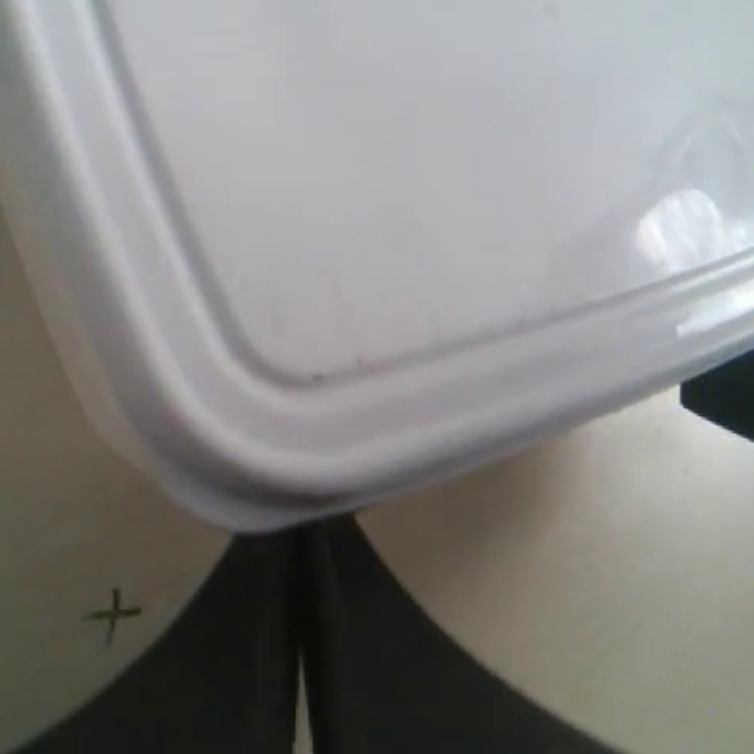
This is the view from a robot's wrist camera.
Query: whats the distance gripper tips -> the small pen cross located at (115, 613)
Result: 0.048 m.
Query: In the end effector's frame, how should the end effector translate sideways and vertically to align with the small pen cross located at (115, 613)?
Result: Left by 0.035 m, down by 0.028 m.
